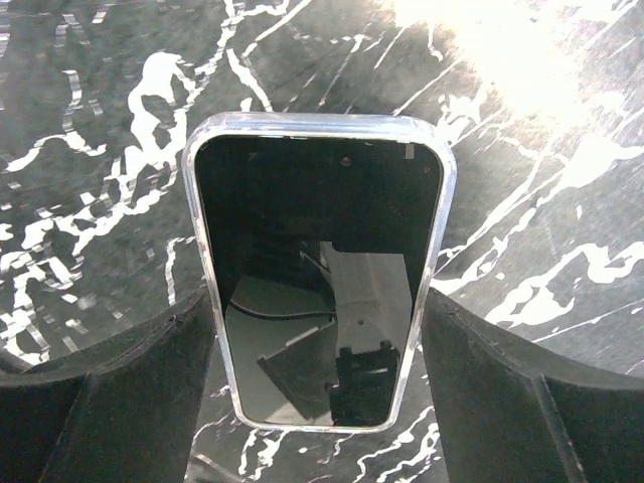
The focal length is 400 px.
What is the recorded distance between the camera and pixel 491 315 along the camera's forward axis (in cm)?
16.7

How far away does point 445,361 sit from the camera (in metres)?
0.12

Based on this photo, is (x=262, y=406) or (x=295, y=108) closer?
(x=295, y=108)

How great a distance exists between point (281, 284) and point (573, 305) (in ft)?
0.39

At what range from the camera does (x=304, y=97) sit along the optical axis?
0.467 ft

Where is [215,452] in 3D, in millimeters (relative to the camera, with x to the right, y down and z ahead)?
(-65, 126, 238)

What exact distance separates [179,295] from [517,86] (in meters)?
0.17

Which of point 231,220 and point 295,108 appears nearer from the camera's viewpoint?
point 231,220

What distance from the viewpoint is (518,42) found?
0.12m

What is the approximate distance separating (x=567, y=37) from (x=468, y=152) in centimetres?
4.4

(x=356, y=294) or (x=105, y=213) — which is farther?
(x=105, y=213)

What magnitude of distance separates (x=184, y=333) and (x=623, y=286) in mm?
161

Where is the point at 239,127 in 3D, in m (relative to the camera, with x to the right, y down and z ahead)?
(-0.021, -0.030, 0.101)

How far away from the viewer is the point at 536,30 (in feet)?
0.40

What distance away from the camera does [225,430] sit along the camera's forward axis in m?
0.23

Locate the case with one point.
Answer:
(191, 201)

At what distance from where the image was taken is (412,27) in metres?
0.13

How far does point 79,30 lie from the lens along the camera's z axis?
0.478 ft

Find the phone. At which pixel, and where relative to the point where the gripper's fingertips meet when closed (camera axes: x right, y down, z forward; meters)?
(317, 283), offset (0.000, -0.007, -0.016)
